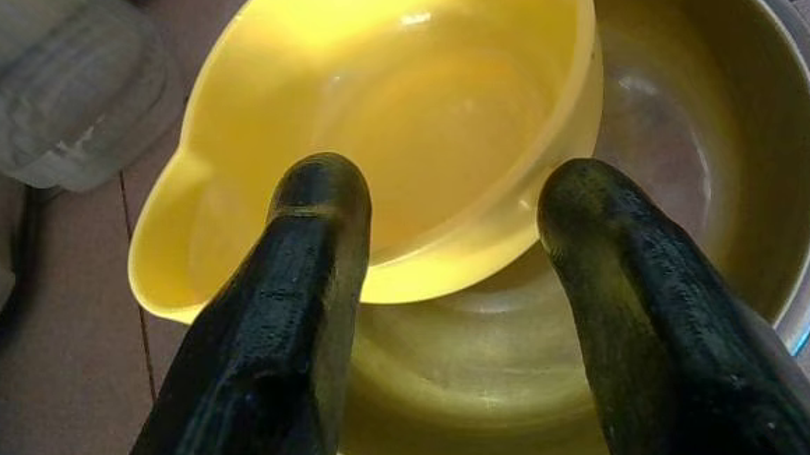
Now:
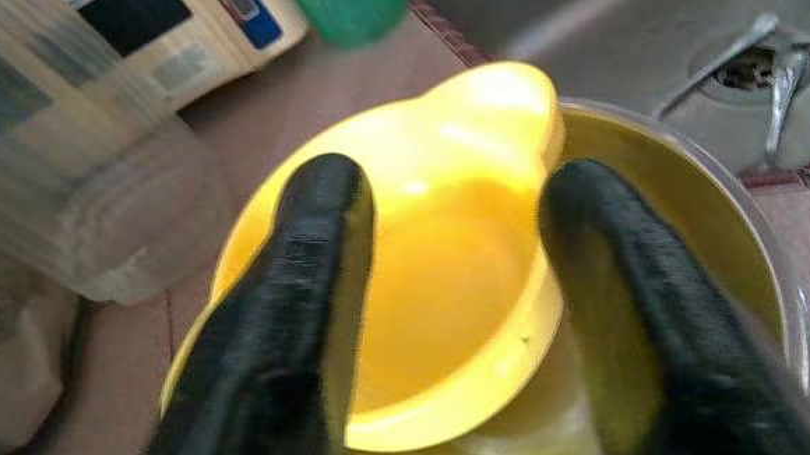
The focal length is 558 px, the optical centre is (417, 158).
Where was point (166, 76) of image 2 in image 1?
out of view
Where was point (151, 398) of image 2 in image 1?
[112, 282]
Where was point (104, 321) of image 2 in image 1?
[56, 210]
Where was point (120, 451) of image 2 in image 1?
[86, 333]
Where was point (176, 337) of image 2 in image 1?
[133, 218]
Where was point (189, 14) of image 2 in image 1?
out of view
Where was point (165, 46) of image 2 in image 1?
out of view
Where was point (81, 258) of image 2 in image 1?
[13, 142]
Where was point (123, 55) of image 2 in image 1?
out of view
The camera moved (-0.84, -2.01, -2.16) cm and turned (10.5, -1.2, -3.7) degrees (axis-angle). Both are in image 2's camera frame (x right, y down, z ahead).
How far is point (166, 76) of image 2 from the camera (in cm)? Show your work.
Match in image 1: out of view, so can't triangulate
Depth ≈ 30.7 cm
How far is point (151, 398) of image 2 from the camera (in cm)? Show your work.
Match in image 1: (112, 282)
Lens distortion: small
With the camera's turn undone = (112, 282) rotated by (-10.5, 1.2, 3.7) degrees = (99, 372)
Parallax in x = 99 - 151 = -52 px
Pixels from centre = 99 - 417 = -318 px
Depth = (focal length * move right - pixels from centre * move ahead) / parallax = (558 * (-0.84) - (-318) * (-2.16)) / (-52) = (-468.72 - 686.88) / (-52) = -1155.6 / (-52) = 22.2 cm
